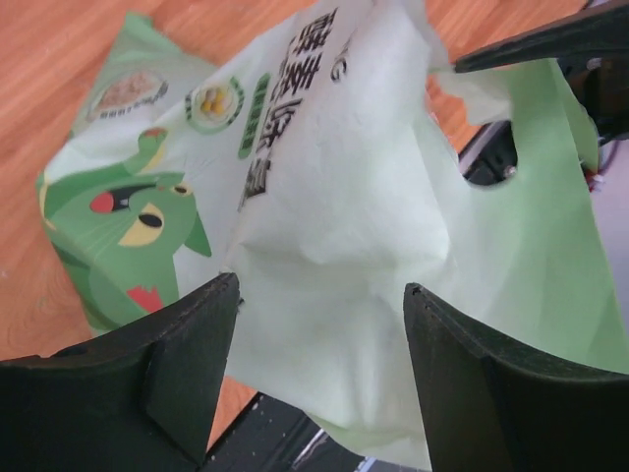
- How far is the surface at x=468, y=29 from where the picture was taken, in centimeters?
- Approx. 39.2 cm.
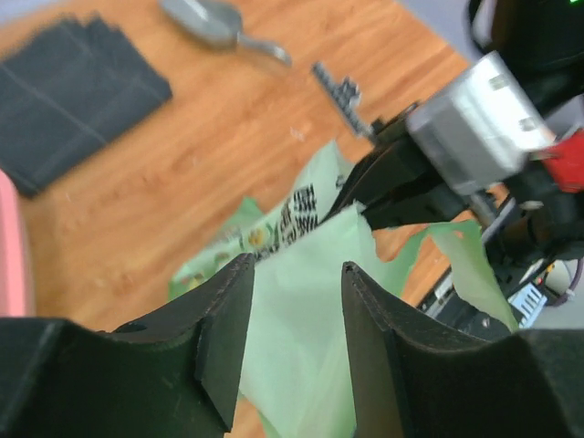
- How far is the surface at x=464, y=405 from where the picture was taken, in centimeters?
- Approx. 4.8 cm.
